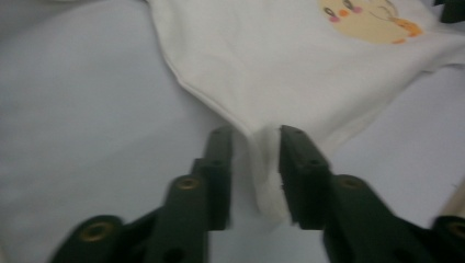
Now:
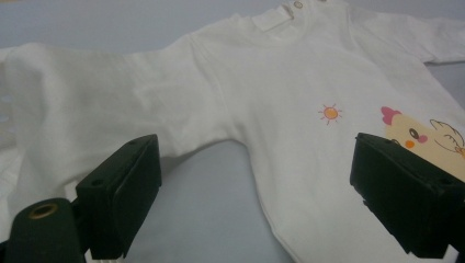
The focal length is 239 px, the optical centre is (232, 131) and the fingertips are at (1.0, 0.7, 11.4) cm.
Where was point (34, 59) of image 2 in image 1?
out of view
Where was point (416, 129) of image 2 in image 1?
[350, 1]
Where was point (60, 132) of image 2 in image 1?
out of view
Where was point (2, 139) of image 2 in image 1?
out of view
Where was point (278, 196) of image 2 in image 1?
[186, 46]
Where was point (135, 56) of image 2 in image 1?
out of view
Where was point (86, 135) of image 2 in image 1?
out of view
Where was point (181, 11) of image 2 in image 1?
out of view
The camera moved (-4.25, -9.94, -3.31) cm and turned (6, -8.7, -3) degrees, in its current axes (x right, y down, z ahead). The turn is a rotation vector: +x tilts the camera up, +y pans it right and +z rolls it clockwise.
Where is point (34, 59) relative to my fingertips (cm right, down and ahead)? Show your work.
Match in image 1: out of view, so can't triangulate
Depth ≈ 14.6 cm
Right of the camera ≈ -12.3 cm
Down from the camera ≈ -4.5 cm
From the fingertips = (right, down, depth) - fingertips = (-12.3, -4.5, 14.6) - (1.0, 0.7, 11.4) = (-13.3, -5.2, 3.2) cm
Would the fingertips close on that exact spot? no
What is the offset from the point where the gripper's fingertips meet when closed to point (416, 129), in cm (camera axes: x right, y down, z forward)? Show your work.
Match in image 1: (350, 1)
Lens distortion: small
Corrected for the turn = (350, 1) rotated by (-6, 8.7, 3) degrees = (398, 29)
Shift in y = 29 - 129 = -100 px
Pixels from centre = 29 - 131 = -102 px
Depth = (focal length * move down - pixels from centre * move ahead) / shift = (239 * (-9.94) - (-102) * (-3.31)) / (-100) = (-2375.66 - 337.62) / (-100) = -2713.28 / (-100) = 27.1 cm
Right of the camera ≈ 21.0 cm
Down from the camera ≈ -0.2 cm
From the fingertips = (right, down, depth) - fingertips = (21.0, -0.2, 27.1) - (1.0, 0.7, 11.4) = (20.0, -0.9, 15.7) cm
Would the fingertips close on that exact spot? no
